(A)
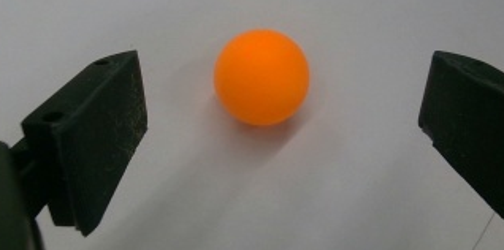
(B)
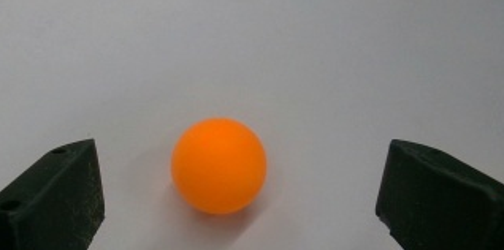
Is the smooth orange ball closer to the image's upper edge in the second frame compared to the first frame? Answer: no
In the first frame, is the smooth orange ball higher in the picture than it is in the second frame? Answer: yes
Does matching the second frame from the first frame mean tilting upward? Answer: yes
